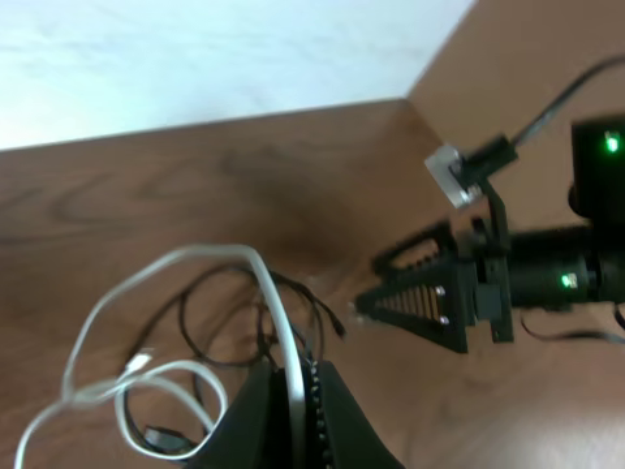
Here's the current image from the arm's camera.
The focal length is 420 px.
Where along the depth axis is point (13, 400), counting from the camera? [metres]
The camera is 0.364 metres from point (13, 400).
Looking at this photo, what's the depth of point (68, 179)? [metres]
Around 0.508 metres.
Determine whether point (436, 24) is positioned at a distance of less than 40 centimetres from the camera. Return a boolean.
false
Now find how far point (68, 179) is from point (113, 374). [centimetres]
Roughly 25.1 centimetres.
